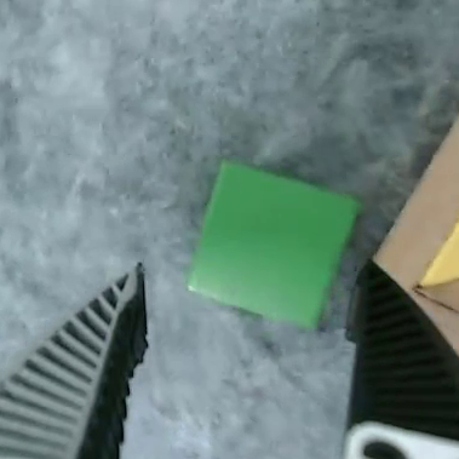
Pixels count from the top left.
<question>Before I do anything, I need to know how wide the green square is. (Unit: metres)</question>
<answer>about 0.035 metres</answer>
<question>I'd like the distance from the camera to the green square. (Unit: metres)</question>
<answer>about 0.137 metres</answer>
